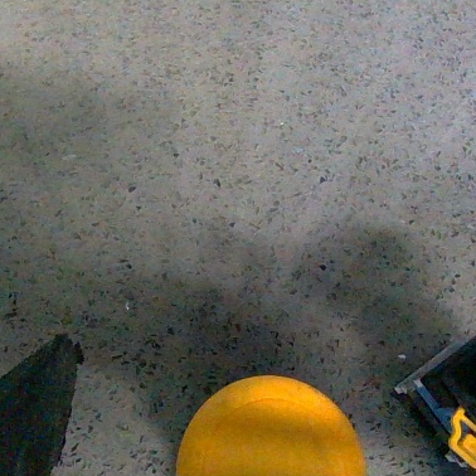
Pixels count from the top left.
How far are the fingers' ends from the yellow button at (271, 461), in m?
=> 0.02
